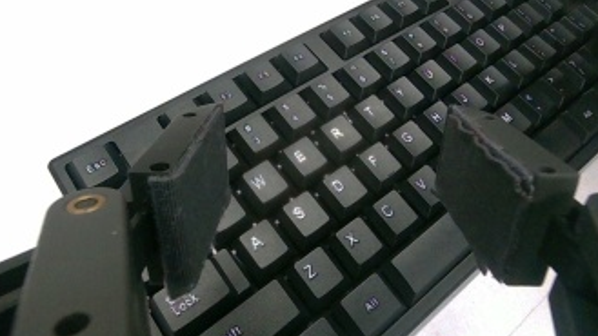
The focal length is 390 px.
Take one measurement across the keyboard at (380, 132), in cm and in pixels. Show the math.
Real size ≈ 13.3 cm
Edges: (325, 24), (459, 284)
Apparent size = √((459 - 325)² + (284 - 24)²) = 292 px
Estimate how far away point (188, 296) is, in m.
0.129
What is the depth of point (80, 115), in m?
0.178
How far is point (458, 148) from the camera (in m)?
0.099
